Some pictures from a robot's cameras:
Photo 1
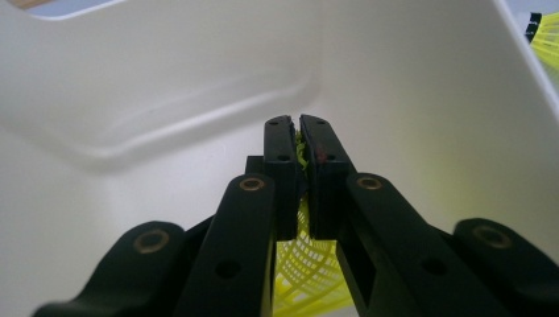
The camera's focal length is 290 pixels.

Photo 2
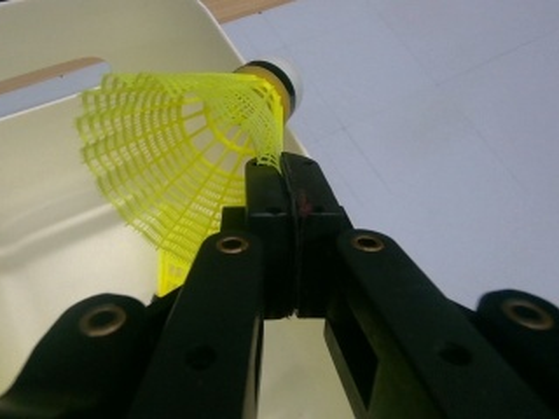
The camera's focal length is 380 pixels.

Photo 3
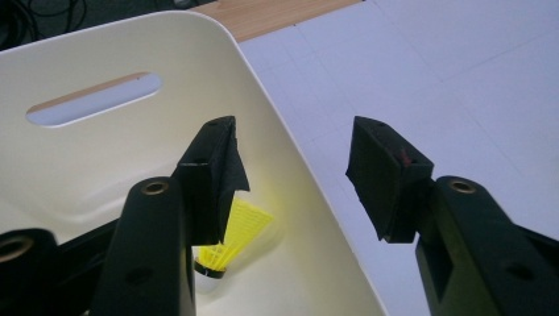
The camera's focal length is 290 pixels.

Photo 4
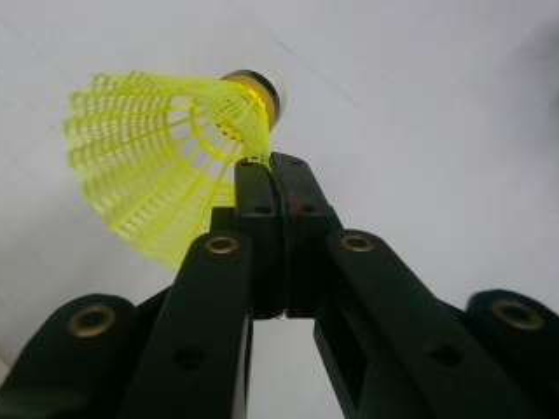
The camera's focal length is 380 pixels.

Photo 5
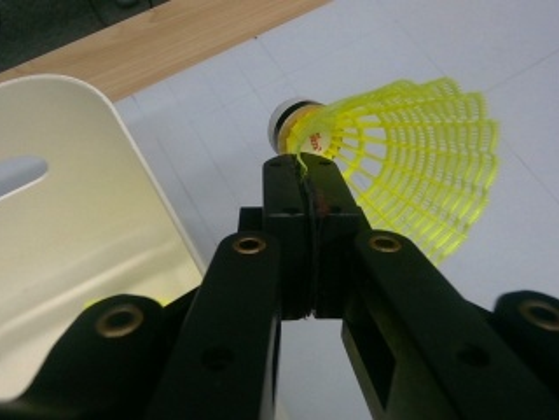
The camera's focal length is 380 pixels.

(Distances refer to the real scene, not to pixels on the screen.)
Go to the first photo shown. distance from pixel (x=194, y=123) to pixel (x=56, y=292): 13 centimetres.
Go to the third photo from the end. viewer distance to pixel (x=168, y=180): 8 centimetres.
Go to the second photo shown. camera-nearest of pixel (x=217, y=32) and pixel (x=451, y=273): Pixel (x=217, y=32).
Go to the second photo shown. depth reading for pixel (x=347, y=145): 34 centimetres.
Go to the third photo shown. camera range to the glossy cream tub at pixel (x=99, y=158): 24 centimetres.
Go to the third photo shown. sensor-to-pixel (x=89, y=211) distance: 25 centimetres.
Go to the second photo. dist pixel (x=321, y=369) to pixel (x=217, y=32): 22 centimetres.
